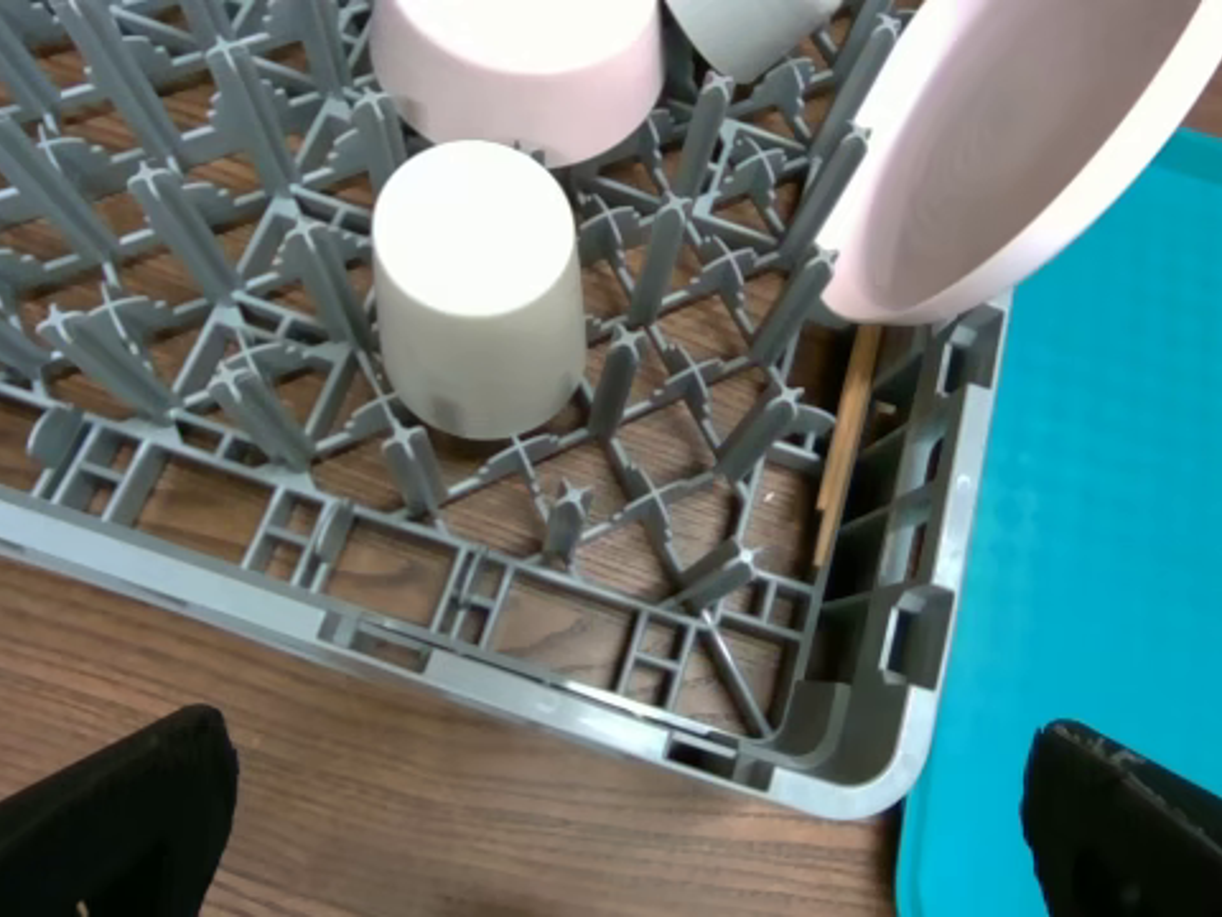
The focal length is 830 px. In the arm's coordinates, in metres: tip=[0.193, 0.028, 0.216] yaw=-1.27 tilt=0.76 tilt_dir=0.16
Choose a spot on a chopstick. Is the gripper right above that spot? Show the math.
Chopstick: pixel (838, 485)
Going straight down, the gripper lands at: (562, 729)
Gap right in the image ≈ 0.109 m
Gap up in the image ≈ 0.091 m
Image right, in the arm's axes = (cos(yaw), sin(yaw)) = (cos(-1.27), sin(-1.27)) = (0.296, -0.955)
Image up, in the arm's axes = (-sin(yaw), cos(yaw)) = (0.955, 0.296)
Move = gap right * image right + gap up * image up = 0.109 * (0.296, -0.955) + 0.091 * (0.955, 0.296) = (0.119, -0.077) m
New position = tip + move = (0.193, 0.028) + (0.119, -0.077) = (0.312, -0.049) m
Distance to move = sqrt(0.119^2 + (-0.077)^2) = 0.142 m
Lined up (within 0.02 m)? 0.142 >= 0.02, so no
